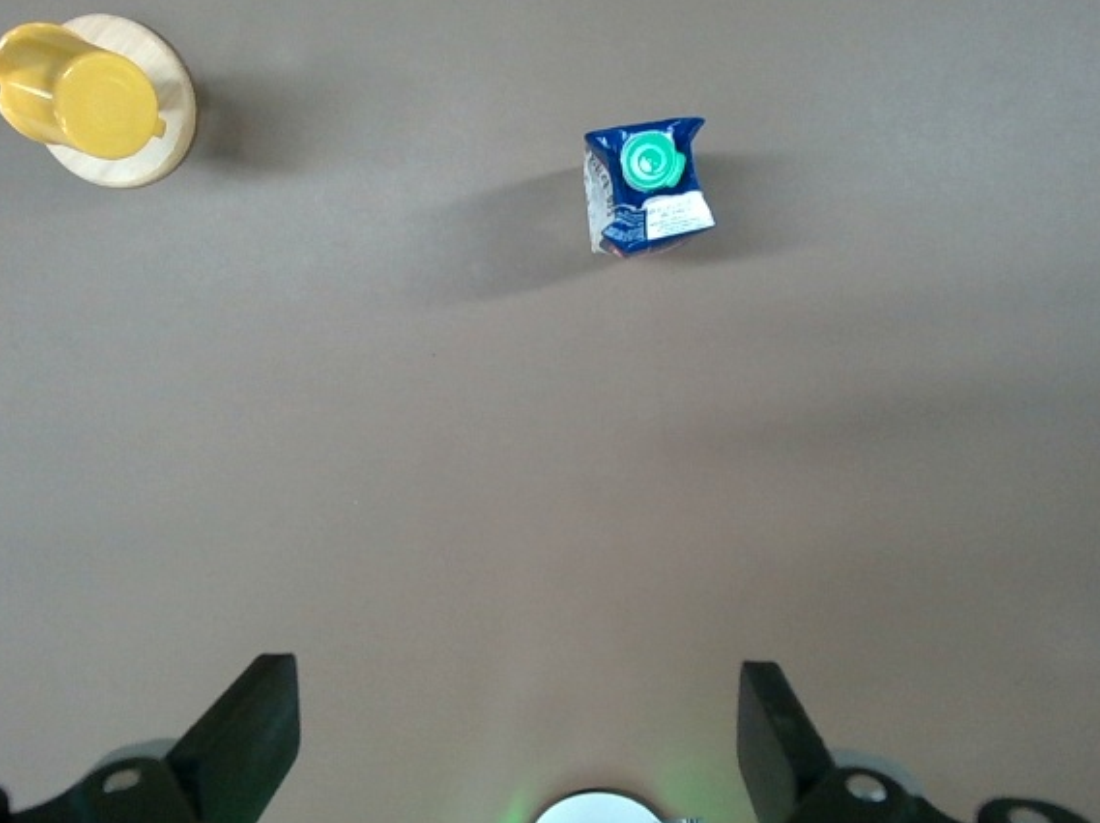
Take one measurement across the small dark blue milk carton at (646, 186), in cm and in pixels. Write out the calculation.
Physical span ≈ 7.0 cm
Opposite edges: (640, 124), (654, 249)
Span in the image = √((654 − 640)² + (249 − 124)²) = 126 px
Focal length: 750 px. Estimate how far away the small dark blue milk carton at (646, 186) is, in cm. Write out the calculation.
Distance from the camera = focal length × physical span ÷ span in the image = 750 × 7.0 ÷ 126 = 41.7 cm
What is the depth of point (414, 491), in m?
0.678
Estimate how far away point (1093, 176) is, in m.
0.604
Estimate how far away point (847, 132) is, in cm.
60.1
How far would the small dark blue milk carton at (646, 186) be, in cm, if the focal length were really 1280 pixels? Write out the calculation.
Distance from the camera = focal length × physical span ÷ span in the image = 1280 × 7.0 ÷ 126 = 71.1 cm
